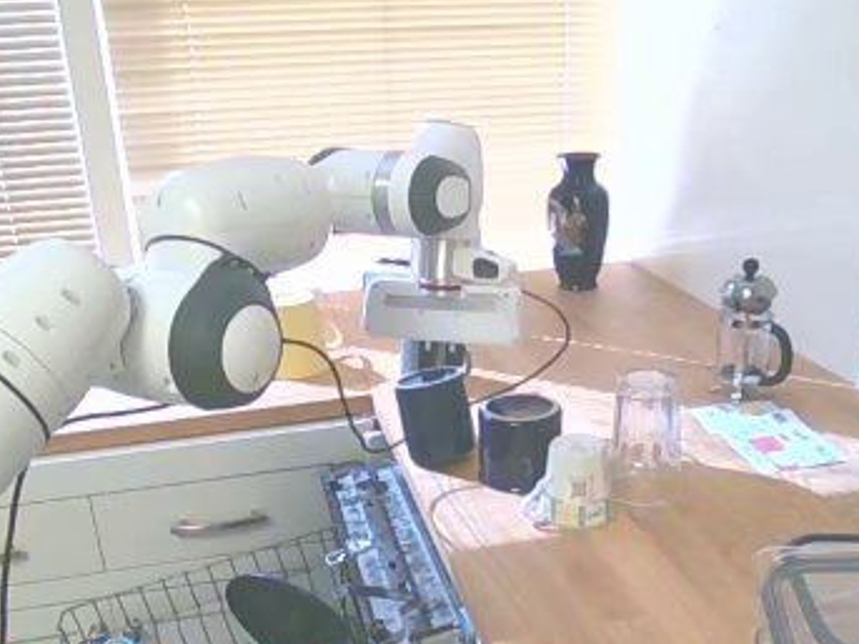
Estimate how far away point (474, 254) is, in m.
1.146
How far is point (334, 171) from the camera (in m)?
1.090
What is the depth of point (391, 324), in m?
1.211
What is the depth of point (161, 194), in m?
0.798
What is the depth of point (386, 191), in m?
1.053
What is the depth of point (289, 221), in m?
0.847
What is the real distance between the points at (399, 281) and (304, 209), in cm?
34.3
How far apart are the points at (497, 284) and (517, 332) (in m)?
0.061
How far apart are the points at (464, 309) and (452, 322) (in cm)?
2.1
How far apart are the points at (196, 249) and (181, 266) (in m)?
0.022
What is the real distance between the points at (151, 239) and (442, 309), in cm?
45.2
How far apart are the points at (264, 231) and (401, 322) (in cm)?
39.8
